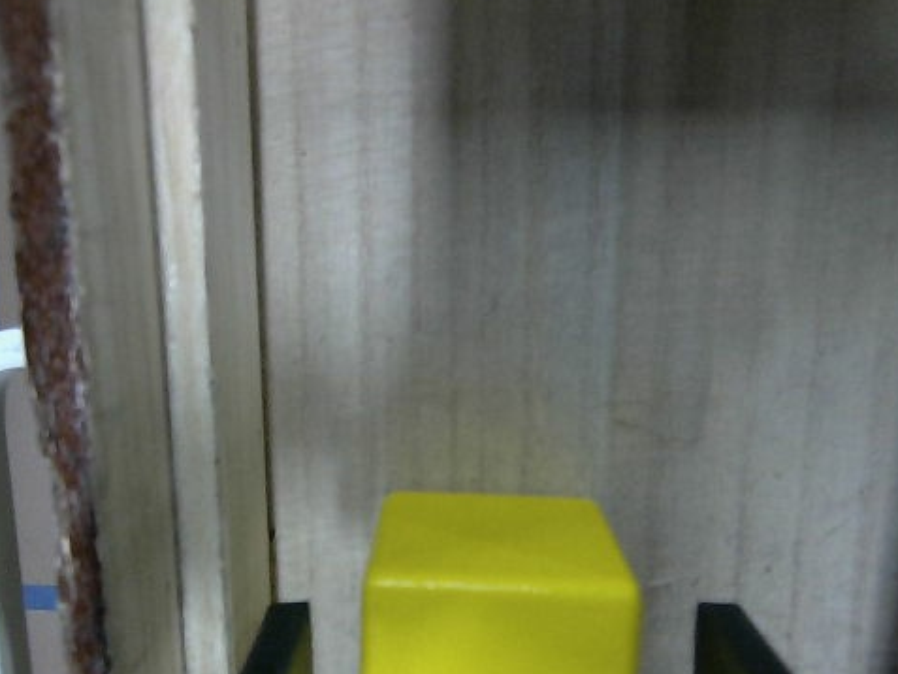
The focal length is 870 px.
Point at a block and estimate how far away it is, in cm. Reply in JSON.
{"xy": [501, 607], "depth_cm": 15.2}
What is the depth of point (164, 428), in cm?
15.1
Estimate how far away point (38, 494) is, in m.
0.326
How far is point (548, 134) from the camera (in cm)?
18.1
